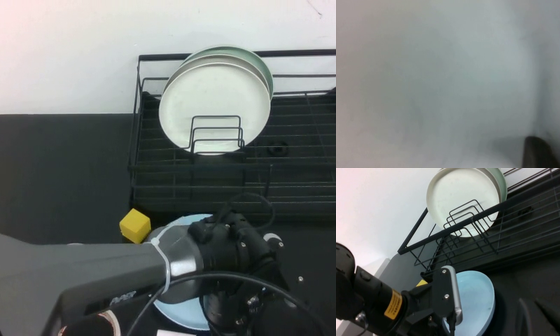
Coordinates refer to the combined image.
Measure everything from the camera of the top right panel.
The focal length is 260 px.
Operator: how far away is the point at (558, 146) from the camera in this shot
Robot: 110 mm
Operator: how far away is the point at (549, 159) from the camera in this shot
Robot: 87 mm
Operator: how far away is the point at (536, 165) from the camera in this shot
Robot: 92 mm
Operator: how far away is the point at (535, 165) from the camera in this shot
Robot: 94 mm
